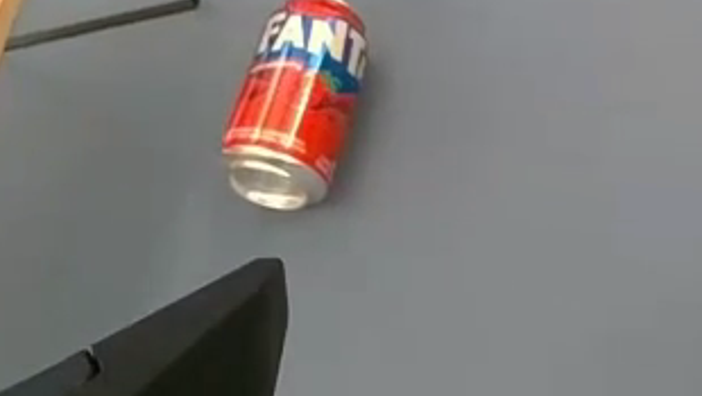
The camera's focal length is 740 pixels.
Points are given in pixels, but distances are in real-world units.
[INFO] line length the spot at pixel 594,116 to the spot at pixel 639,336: 13 cm.
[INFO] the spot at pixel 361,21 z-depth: 45 cm.
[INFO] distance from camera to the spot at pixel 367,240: 41 cm.
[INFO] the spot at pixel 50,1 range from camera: 62 cm.
